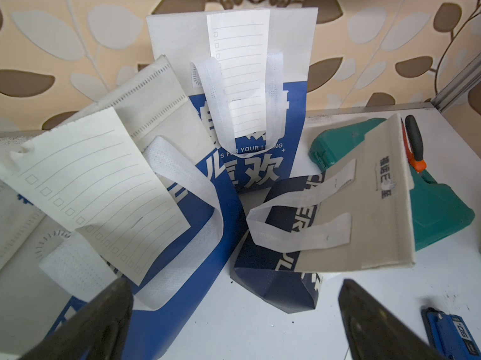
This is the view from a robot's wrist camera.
Which of the lined receipt @ 83,174 and the green case @ 441,213 has the smaller distance to the fingertips? Answer in a sentence. Answer: The lined receipt is closer.
To aim at the big blue bag @ 180,33, must I shift up or down in what my camera sees? Tell me briefly. Answer: Up.
Suppose you drive the end effector forward by 85 millimetres. Would you still come up short of the big blue bag @ 180,33? Answer: yes
In image terms, is the big blue bag @ 180,33 left of the end effector? Answer: yes
